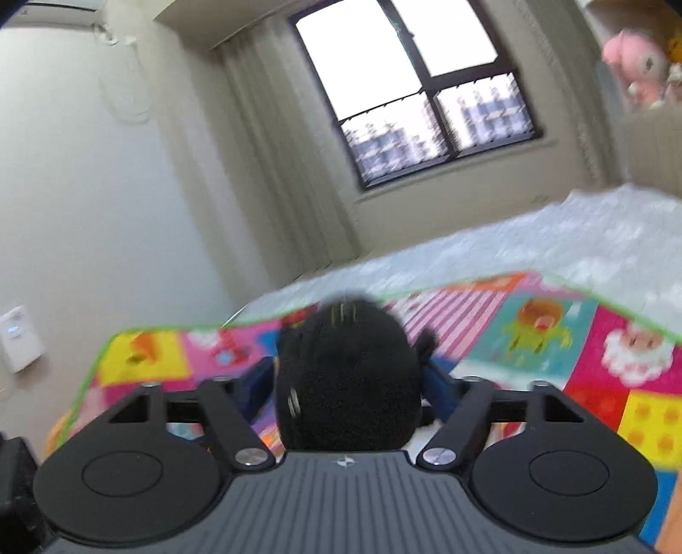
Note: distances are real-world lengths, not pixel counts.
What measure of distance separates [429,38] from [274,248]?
71.93 inches

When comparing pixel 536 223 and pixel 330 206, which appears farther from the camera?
pixel 330 206

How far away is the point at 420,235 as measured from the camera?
2.047 metres

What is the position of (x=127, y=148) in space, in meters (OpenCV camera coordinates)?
(-0.965, -0.626, 1.062)

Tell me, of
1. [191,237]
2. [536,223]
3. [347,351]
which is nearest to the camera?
[347,351]

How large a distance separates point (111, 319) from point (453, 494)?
123.3cm

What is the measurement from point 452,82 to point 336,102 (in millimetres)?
809

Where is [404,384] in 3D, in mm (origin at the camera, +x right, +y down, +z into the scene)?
(21, 34, 109)

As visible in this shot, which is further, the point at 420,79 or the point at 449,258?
the point at 420,79

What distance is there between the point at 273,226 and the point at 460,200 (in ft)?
4.126

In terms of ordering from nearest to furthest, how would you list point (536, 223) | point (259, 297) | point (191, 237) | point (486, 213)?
point (536, 223), point (191, 237), point (259, 297), point (486, 213)

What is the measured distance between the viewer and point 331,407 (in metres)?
0.105

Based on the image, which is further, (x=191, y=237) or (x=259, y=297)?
(x=259, y=297)

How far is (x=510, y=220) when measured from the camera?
43.65 inches

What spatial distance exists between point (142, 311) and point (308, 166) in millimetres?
1361

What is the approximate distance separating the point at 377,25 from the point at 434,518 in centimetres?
246.5

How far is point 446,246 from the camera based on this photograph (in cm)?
111.7

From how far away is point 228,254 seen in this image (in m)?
1.503

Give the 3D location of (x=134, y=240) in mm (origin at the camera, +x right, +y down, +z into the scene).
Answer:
(-854, -202, 1072)

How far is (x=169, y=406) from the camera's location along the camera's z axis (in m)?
0.077

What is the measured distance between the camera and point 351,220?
203.3cm

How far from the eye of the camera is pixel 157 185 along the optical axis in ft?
3.978

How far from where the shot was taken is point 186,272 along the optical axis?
4.273ft
